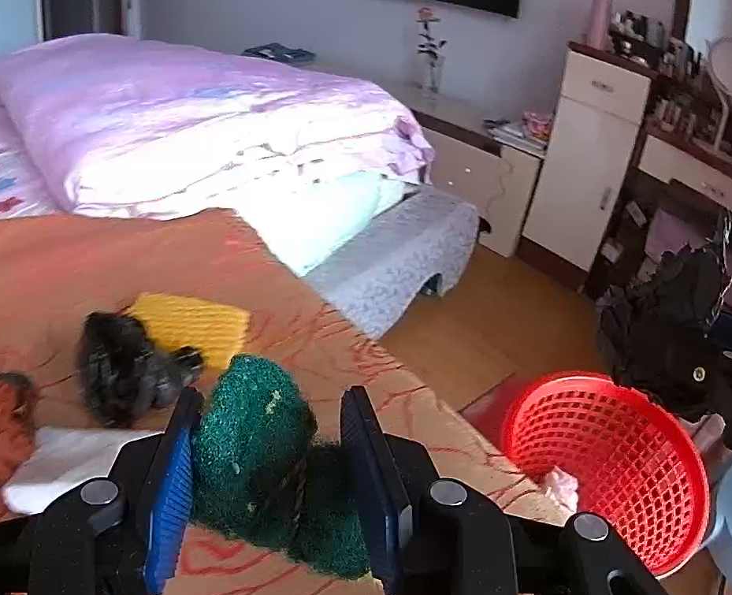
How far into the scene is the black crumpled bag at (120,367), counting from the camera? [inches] 8.8
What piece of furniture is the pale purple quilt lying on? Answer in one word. Bed
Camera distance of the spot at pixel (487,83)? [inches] 74.9
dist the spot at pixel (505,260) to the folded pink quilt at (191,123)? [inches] 49.3
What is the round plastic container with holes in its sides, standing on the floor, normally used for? Holding rubbish or laundry
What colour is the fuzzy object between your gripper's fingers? The fuzzy object between my gripper's fingers is dark green.
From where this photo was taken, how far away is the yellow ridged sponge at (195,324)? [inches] 11.4
